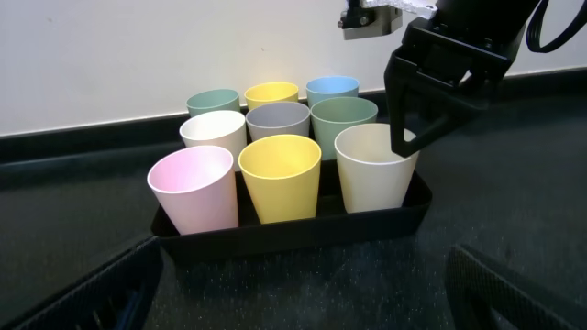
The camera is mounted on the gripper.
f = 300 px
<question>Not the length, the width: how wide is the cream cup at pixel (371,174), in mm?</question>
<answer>66 millimeters</answer>
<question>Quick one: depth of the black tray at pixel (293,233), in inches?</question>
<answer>10.5 inches</answer>
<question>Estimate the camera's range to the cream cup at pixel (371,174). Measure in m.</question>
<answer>0.255 meters</answer>
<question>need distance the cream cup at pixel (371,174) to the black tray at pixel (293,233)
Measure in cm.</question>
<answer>8.6 centimeters</answer>
